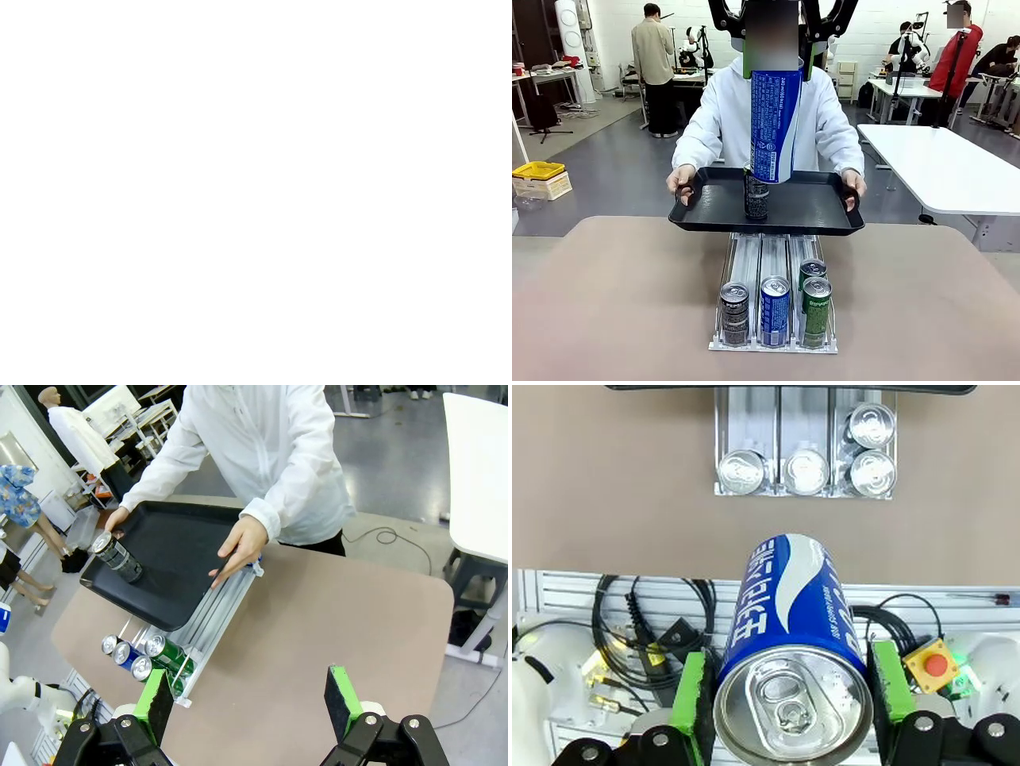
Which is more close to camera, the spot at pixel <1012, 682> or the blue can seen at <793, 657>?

The blue can seen at <793, 657>

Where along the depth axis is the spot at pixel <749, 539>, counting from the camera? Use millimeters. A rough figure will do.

665 millimetres

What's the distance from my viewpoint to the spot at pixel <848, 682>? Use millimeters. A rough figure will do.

137 millimetres

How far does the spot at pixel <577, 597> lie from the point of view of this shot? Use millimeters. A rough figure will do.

853 millimetres

